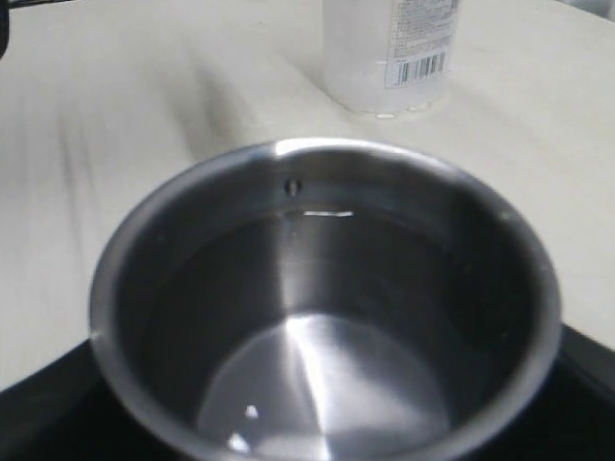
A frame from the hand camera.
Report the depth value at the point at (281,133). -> approximately 0.320 m
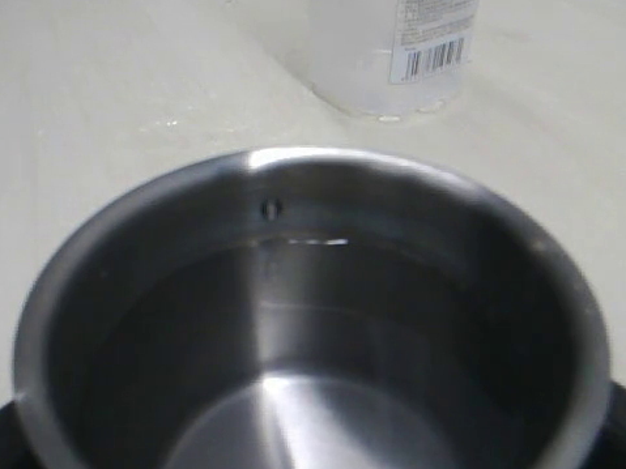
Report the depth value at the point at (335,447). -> approximately 0.123 m
